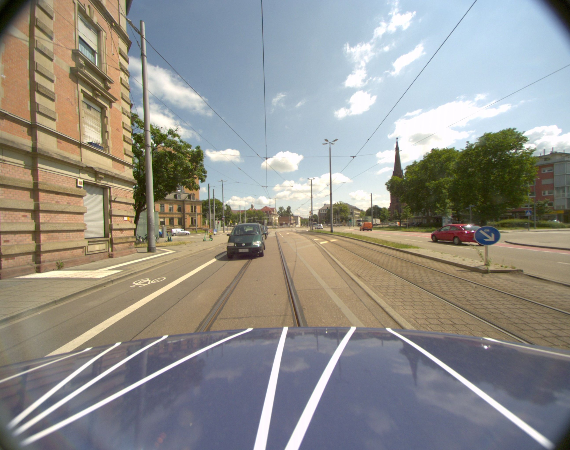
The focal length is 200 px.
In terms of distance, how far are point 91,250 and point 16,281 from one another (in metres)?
2.69

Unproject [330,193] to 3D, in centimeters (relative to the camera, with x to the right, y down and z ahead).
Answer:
(687, -524, 3086)

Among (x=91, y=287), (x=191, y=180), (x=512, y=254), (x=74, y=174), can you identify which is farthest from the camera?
(x=191, y=180)

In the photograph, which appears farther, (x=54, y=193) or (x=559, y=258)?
(x=559, y=258)

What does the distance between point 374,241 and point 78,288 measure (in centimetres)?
1597

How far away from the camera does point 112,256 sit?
941 cm

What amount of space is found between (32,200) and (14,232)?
3.82ft

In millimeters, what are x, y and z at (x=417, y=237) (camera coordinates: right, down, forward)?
(13488, 1055, 20586)

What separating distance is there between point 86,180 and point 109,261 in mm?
3686

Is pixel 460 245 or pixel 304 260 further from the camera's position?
pixel 460 245

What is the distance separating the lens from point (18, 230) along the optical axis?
6094mm

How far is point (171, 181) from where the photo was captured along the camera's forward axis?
64.7 feet

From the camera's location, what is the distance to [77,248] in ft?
25.4

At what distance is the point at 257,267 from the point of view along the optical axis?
792cm

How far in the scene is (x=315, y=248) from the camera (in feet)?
42.7

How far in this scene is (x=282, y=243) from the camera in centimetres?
1806

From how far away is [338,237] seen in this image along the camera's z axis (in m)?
21.7

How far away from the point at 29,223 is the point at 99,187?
295 cm

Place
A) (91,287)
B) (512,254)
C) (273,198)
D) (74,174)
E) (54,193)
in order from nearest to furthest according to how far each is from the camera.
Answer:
(91,287) → (54,193) → (74,174) → (512,254) → (273,198)

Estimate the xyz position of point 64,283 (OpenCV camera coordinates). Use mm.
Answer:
(-6616, 1670, 5973)

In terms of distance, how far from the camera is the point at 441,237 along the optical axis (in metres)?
15.4

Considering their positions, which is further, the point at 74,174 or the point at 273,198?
the point at 273,198

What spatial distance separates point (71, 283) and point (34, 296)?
98 centimetres
